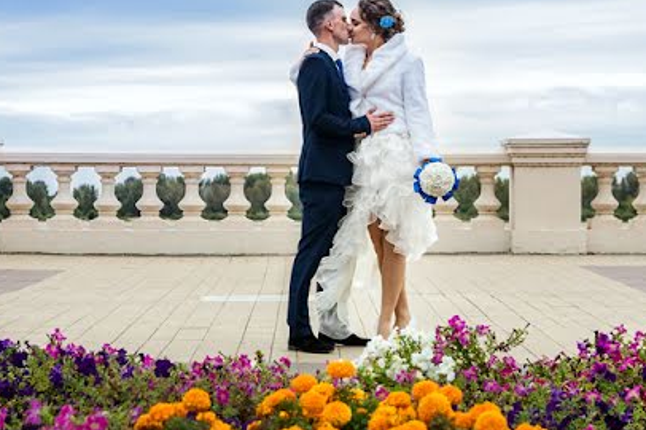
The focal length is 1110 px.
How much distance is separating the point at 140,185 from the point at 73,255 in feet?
4.69

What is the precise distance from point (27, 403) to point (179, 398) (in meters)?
0.73

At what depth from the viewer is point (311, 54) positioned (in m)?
7.34

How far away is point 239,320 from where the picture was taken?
9022 mm

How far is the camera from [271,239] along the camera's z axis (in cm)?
1566

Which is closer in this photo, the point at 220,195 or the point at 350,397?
the point at 350,397

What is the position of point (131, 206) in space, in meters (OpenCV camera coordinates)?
(-2.86, -0.12, 16.70)

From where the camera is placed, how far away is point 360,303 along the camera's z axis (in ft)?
34.1

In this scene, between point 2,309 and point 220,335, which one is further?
point 2,309

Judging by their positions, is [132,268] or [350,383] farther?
[132,268]

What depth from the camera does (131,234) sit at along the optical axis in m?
15.8

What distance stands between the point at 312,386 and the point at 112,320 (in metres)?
4.80

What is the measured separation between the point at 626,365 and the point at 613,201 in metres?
10.1

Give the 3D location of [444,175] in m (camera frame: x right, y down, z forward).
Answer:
(0.78, -0.25, 7.07)

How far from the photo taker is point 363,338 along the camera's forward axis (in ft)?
26.3

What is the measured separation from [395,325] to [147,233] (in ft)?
28.1

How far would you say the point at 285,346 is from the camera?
777 cm

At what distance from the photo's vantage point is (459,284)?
11846mm

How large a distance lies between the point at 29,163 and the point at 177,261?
270 cm

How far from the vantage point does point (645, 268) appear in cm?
1377

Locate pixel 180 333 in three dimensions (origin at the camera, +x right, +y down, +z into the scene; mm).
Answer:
(-1065, 890, 8316)

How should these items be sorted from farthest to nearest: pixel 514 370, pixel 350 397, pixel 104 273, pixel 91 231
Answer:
pixel 91 231 → pixel 104 273 → pixel 514 370 → pixel 350 397

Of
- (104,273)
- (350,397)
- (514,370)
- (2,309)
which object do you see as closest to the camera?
(350,397)
